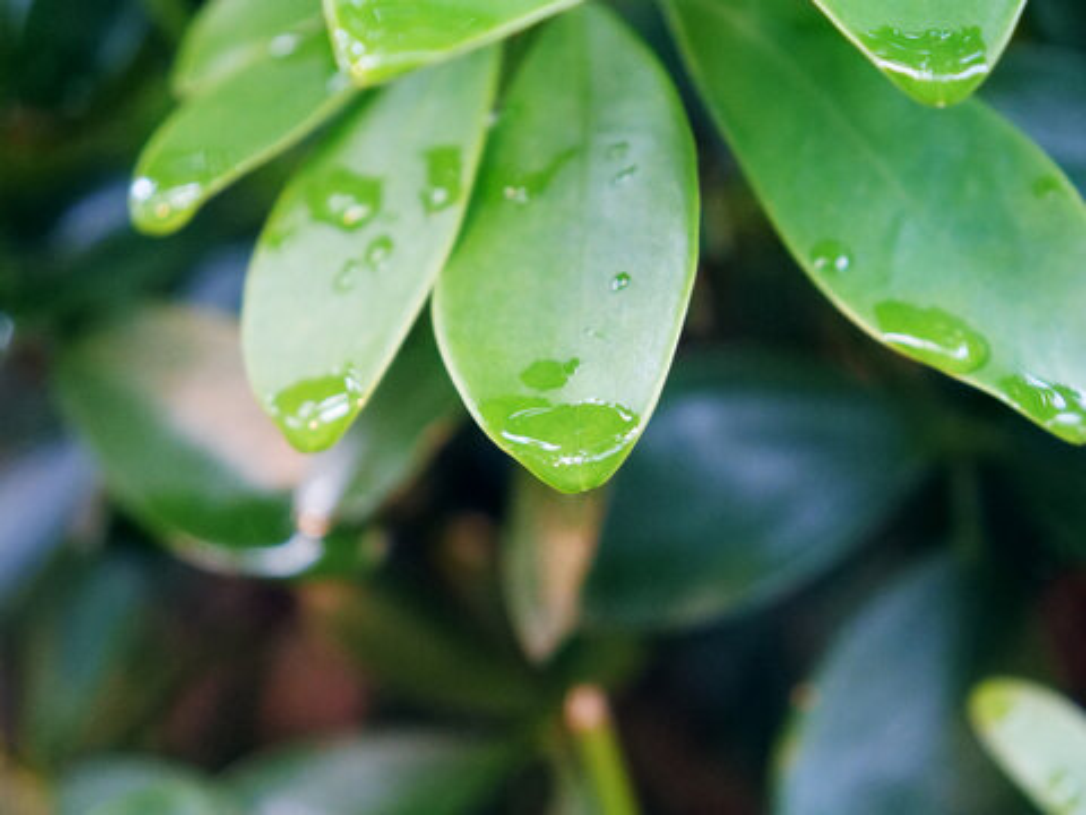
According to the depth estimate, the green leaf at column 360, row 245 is 236 mm from the camera.
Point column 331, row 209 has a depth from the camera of 243 mm.
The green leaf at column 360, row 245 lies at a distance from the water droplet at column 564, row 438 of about 49 mm.
